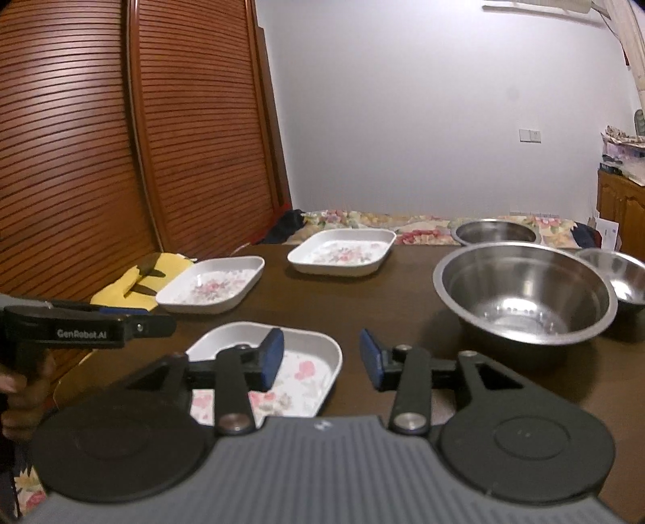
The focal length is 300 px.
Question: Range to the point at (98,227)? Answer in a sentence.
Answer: The depth of the point at (98,227) is 26.8in.

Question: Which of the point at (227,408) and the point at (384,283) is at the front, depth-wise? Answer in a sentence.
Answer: Comparing the point at (227,408) with the point at (384,283), the nearer to the camera is the point at (227,408).

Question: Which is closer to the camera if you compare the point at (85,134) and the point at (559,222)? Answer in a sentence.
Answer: Looking at the point at (85,134) and the point at (559,222), the camera sits closer to the point at (85,134).

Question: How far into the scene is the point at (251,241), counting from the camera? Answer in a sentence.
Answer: From the viewpoint of this photo, the point at (251,241) is 51.9in away.

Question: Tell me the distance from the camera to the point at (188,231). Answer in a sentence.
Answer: The depth of the point at (188,231) is 38.6in.

